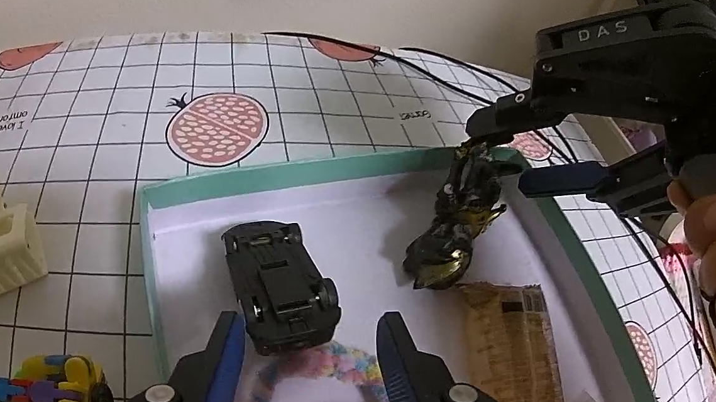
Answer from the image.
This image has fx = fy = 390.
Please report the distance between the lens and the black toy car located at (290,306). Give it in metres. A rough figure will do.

0.14 metres

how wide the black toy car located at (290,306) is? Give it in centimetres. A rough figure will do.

3 centimetres

